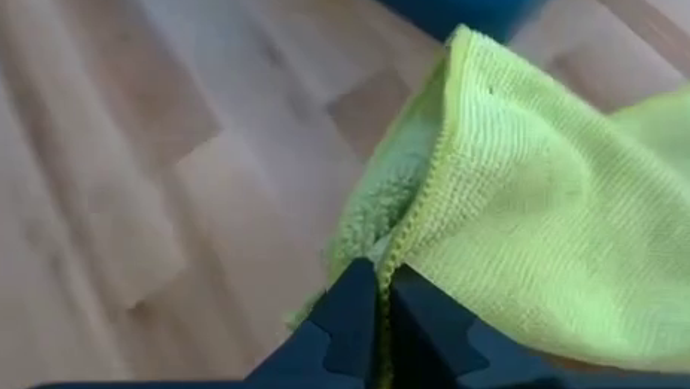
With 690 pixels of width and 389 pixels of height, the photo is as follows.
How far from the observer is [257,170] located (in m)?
0.219

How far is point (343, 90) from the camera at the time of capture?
0.227 meters

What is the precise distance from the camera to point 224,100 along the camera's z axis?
0.234 metres

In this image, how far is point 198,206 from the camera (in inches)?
8.55

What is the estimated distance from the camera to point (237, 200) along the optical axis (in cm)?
21.6

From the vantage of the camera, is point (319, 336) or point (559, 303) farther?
point (559, 303)

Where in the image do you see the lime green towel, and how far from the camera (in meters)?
(595, 242), 0.167 meters

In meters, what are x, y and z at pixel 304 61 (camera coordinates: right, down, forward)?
(-0.020, -0.065, 0.235)

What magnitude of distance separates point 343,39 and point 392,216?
14.1 cm

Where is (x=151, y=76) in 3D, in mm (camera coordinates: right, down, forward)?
(-99, -60, 244)

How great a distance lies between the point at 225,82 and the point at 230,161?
43 mm

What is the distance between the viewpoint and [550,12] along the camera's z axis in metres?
0.225

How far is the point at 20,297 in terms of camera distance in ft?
0.703

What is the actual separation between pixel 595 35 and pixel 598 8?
0.049ft

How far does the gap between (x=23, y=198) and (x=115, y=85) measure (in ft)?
0.235

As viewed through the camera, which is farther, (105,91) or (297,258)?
(105,91)

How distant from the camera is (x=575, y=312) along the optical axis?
0.156 meters

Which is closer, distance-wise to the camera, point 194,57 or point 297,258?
point 297,258
